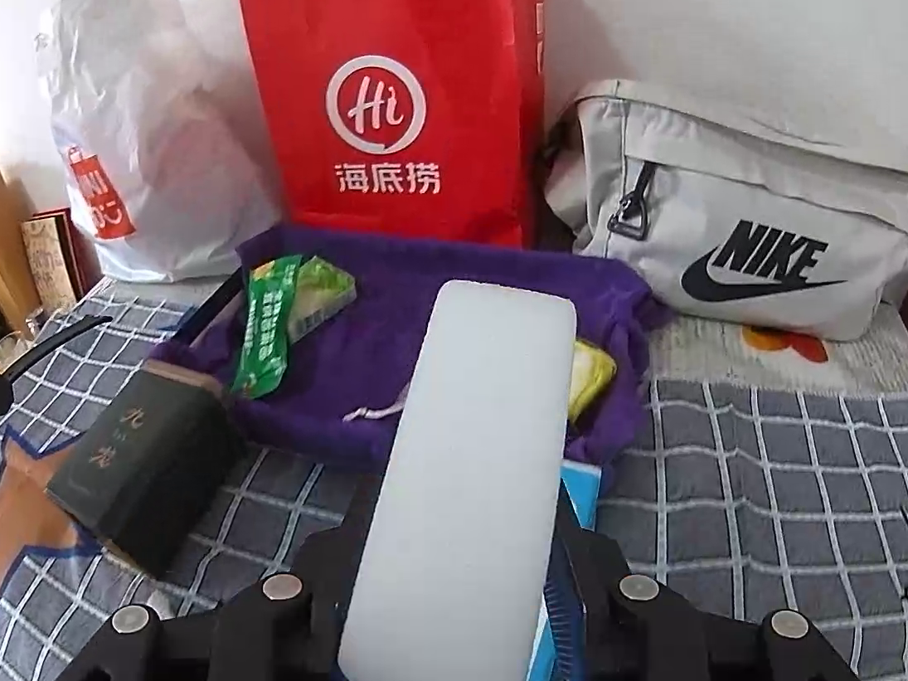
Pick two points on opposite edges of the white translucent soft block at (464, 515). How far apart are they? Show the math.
Real size ~ 3.0 cm
Opposite edges: (378, 500), (553, 531)
Size in pixels = sqrt((553 - 378)**2 + (531 - 500)**2) = 178 px
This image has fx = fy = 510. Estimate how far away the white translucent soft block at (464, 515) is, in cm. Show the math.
Depth = focal length * real size / size in pixels = 510 * 3.0 / 178 = 8.6 cm
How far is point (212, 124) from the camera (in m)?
0.405
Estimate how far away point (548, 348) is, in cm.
9.9
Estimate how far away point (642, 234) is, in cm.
36.4
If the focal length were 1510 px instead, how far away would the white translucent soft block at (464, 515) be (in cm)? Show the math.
Depth = focal length * real size / size in pixels = 1510 * 3.0 / 178 = 25.4 cm
